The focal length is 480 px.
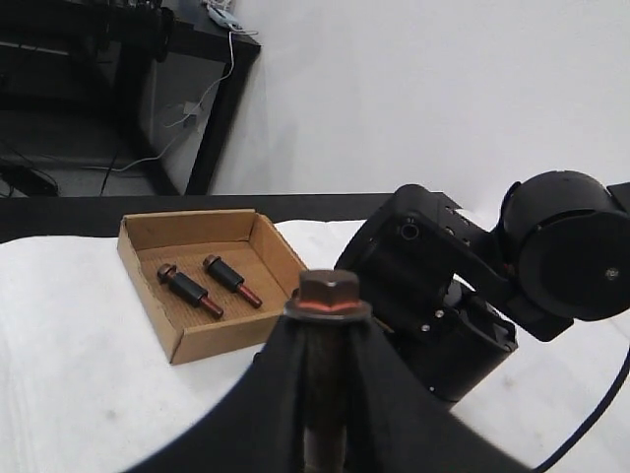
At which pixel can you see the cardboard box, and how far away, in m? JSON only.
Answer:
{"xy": [212, 334], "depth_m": 0.398}

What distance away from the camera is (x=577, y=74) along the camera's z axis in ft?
2.280

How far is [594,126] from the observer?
2.251 feet

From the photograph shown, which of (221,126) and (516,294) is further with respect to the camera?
(221,126)

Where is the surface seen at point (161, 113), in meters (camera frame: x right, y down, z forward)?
(-0.563, -0.371, 1.786)

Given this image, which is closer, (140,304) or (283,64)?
(140,304)

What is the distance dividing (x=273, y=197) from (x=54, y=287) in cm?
32.1

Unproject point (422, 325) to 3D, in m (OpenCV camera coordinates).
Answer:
(0.059, 0.061, 0.270)

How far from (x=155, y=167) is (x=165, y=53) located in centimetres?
74.1

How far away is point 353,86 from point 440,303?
865 millimetres

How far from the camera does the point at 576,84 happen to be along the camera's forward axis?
69.7 cm

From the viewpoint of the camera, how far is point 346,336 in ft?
0.337

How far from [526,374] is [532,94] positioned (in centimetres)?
42.3

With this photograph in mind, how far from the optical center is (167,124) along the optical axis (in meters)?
1.753

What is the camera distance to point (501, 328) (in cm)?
28.1

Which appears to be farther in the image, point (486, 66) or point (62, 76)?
point (62, 76)

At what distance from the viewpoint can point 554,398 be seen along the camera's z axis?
0.548 m

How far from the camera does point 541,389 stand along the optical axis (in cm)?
55.2
